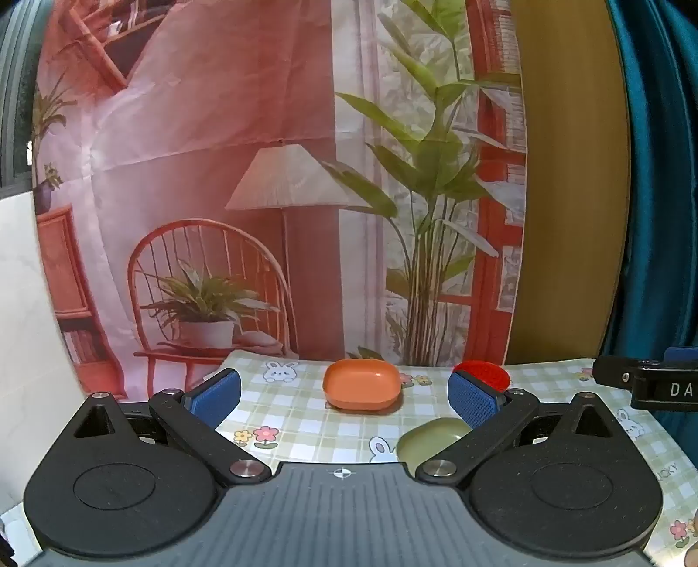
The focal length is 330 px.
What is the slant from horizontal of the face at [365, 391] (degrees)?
about 2°

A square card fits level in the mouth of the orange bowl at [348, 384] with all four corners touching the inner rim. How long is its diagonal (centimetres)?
about 14 centimetres

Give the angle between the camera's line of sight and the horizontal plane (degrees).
about 18°

